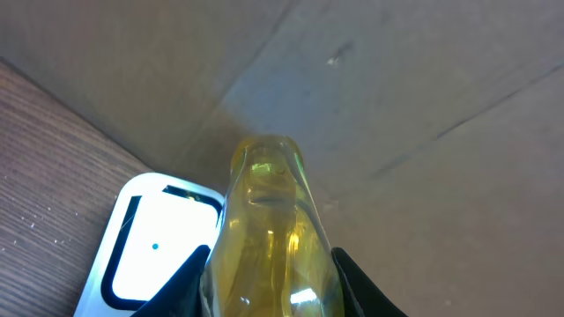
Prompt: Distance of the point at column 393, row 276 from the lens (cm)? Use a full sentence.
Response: The z-distance from the camera to the point at column 393, row 276 is 32.9 cm.

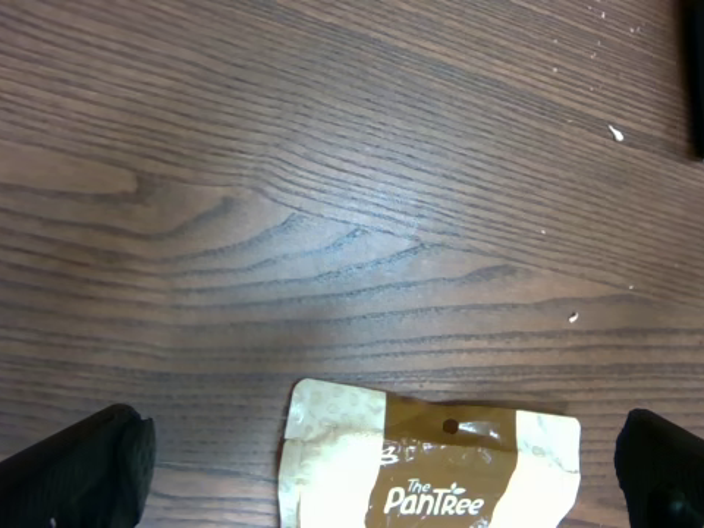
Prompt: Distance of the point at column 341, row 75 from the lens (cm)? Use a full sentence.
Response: The z-distance from the camera to the point at column 341, row 75 is 22.3 cm.

